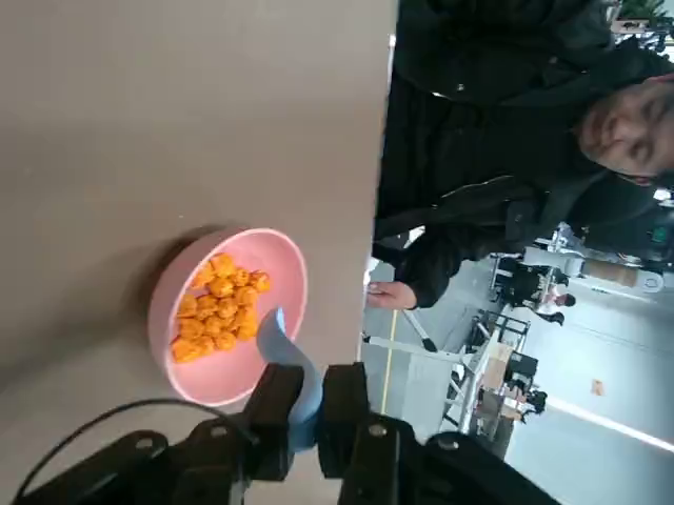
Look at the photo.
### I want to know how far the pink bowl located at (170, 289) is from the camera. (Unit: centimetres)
25.2 cm

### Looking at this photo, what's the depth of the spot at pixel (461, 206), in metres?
0.876 m

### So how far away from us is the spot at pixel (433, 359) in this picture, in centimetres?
236.3 cm

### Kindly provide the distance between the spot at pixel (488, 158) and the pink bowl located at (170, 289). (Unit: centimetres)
75.3 cm

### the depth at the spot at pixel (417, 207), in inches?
36.0 in

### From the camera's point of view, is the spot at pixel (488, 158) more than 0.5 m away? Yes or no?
Yes

